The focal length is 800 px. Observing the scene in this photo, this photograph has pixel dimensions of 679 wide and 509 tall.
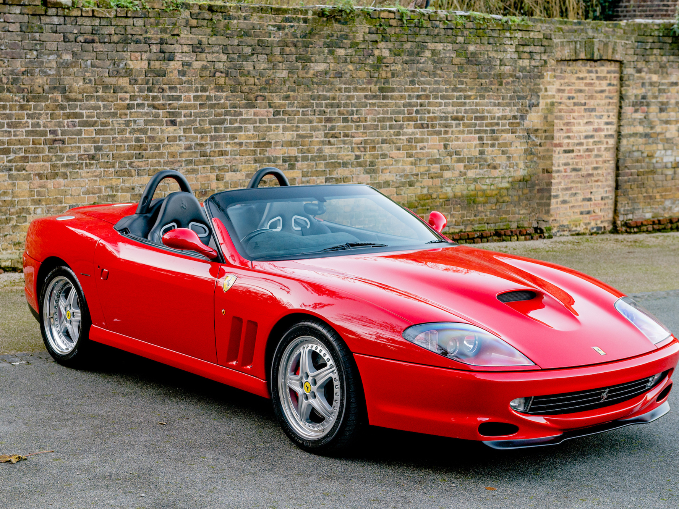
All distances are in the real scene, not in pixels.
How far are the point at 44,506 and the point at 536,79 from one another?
10197 millimetres

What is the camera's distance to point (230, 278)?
14.0 feet

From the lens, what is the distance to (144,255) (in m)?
4.84

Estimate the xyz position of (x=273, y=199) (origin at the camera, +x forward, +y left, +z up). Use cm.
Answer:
(487, 40, 33)

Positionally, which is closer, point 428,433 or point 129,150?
point 428,433

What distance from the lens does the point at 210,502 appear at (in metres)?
3.33

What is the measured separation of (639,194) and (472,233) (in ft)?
10.7

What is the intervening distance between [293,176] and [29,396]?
6.06 m

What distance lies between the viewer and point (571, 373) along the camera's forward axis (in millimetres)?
3447

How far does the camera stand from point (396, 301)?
365 cm

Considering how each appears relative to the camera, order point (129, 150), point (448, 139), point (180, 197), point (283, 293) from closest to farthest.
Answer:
point (283, 293)
point (180, 197)
point (129, 150)
point (448, 139)

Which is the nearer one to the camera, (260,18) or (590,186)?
(260,18)

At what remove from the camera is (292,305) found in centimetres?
389

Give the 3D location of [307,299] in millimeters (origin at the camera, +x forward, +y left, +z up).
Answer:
(3850, 152, -214)

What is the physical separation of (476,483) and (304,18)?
7.84 meters

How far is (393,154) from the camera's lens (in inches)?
434

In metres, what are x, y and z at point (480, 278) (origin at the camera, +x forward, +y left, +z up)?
(4.10, -0.72, -0.13)

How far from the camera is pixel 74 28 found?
896 centimetres

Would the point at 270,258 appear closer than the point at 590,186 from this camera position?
Yes

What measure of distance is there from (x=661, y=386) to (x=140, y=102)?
283 inches

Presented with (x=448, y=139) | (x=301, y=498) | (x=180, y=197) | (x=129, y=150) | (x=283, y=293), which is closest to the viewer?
(x=301, y=498)

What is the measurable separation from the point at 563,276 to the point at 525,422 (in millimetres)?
1300

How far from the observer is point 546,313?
383 centimetres
